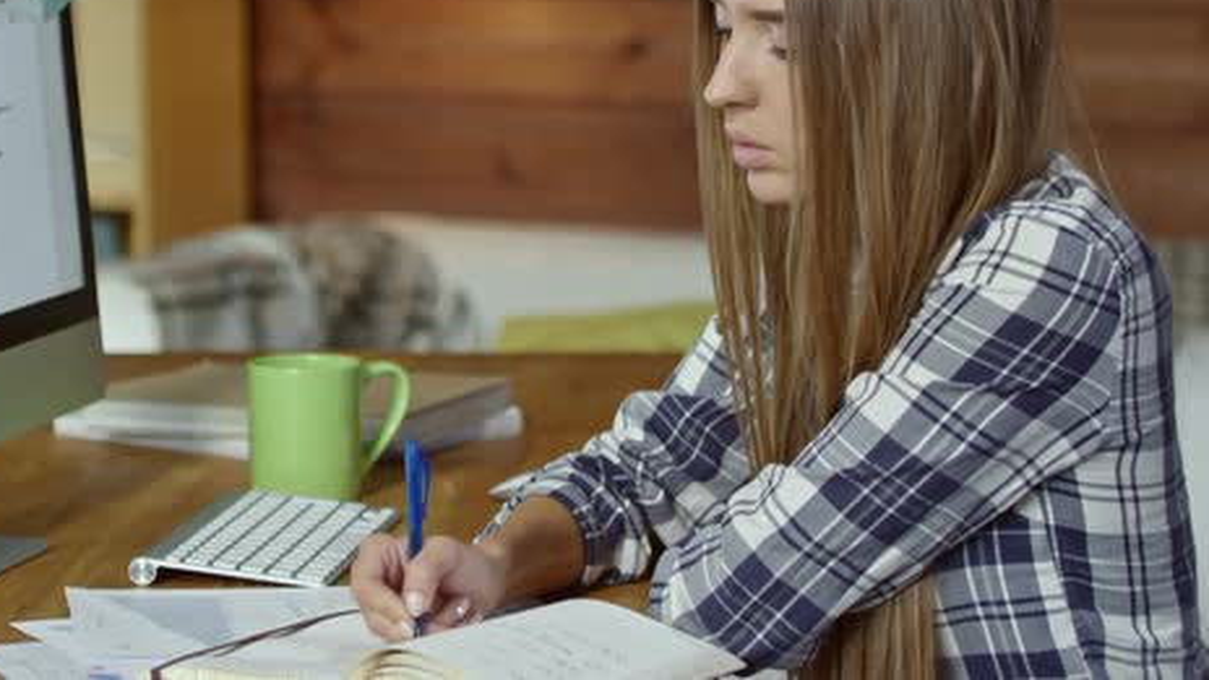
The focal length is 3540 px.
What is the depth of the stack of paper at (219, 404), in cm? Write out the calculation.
Edge pixels: (71, 412), (517, 433)
Real size ≈ 32.0 cm
Size in pixels = √((517 - 71)² + (433 - 412)²) = 446 px
Depth = focal length × real size / size in pixels = 3540 × 32.0 / 446 = 254.0 cm
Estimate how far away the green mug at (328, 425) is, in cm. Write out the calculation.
Edge pixels: (248, 413), (407, 413)
Real size ≈ 10.5 cm
Size in pixels = 407 - 248 = 159 px
Depth = focal length × real size / size in pixels = 3540 × 10.5 / 159 = 233.8 cm
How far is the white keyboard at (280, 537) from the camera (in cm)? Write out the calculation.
Edge pixels: (128, 575), (397, 513)
Real size ≈ 17.2 cm
Size in pixels = √((397 - 128)² + (575 - 513)²) = 276 px
Depth = focal length × real size / size in pixels = 3540 × 17.2 / 276 = 220.6 cm
